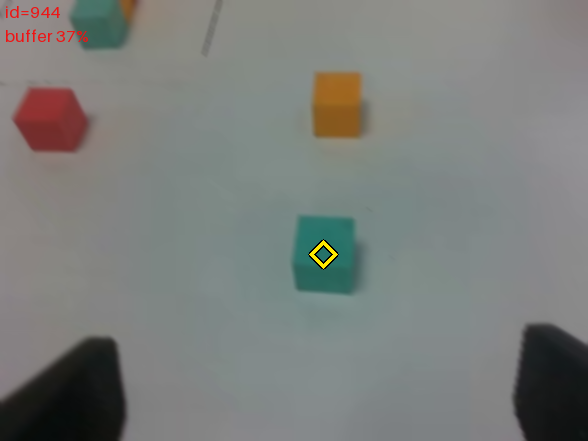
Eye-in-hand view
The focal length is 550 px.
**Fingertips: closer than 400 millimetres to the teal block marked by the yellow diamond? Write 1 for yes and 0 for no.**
1

